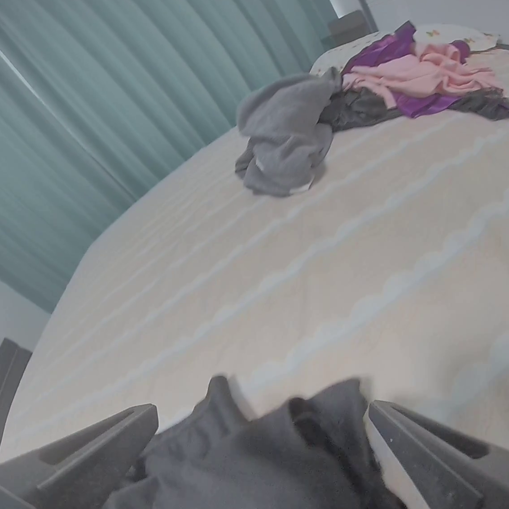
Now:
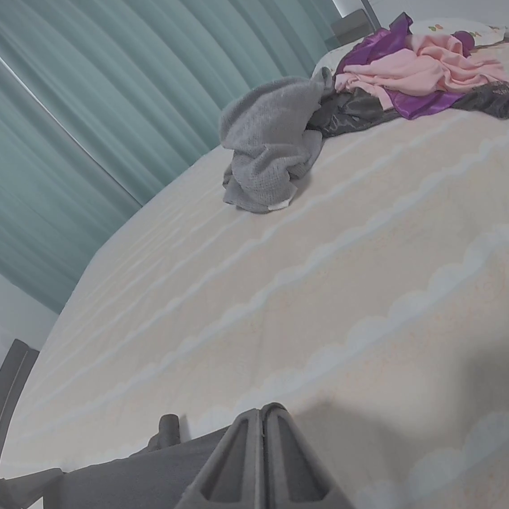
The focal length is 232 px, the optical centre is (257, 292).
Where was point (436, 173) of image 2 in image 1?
[440, 163]
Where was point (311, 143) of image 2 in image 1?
[323, 136]
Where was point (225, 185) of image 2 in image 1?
[239, 172]
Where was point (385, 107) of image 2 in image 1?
[389, 106]
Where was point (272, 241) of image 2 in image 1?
[298, 219]
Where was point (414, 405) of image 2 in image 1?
[446, 332]
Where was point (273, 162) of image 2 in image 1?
[297, 149]
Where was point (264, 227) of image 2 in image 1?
[288, 208]
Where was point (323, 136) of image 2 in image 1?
[332, 130]
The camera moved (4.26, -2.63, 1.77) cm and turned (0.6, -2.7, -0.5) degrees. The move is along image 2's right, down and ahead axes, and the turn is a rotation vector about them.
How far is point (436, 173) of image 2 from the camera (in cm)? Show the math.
Same point in image 1: (440, 163)
Lens distortion: too large to triangulate
Depth ≈ 15.6 cm
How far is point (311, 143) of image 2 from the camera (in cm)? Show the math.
Same point in image 1: (323, 136)
Lens distortion: too large to triangulate
Depth ≈ 29.8 cm
